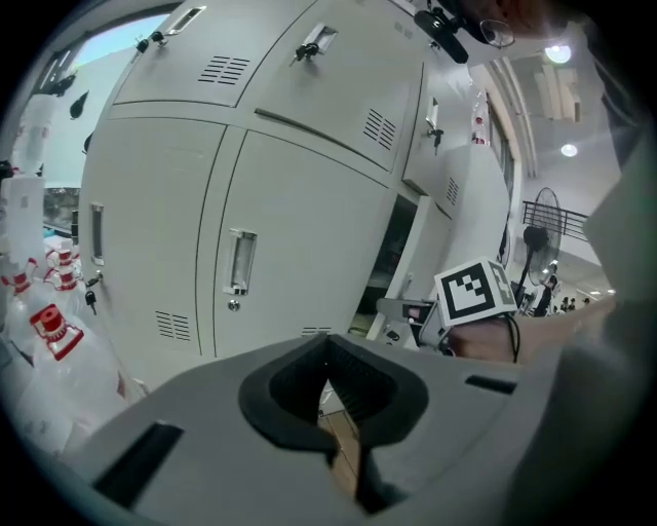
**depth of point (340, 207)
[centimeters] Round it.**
26

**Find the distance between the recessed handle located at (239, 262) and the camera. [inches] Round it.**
9

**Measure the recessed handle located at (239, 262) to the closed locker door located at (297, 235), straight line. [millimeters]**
101

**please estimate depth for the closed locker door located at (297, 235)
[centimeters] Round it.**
25

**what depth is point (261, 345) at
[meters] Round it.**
0.29

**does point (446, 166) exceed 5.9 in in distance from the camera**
yes

